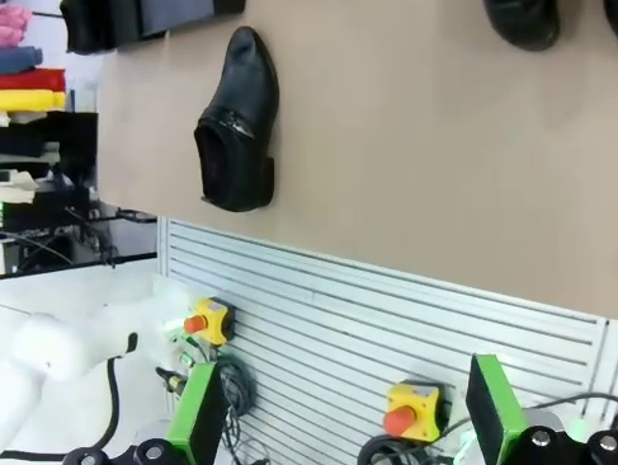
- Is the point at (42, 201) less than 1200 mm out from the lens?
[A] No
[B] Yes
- [A]
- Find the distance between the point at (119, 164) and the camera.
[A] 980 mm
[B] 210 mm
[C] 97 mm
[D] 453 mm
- [A]
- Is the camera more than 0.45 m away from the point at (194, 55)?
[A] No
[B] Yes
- [B]
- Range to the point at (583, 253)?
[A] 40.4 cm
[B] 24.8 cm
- [A]
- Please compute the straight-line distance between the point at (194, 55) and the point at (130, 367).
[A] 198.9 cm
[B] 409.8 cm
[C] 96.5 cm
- [C]
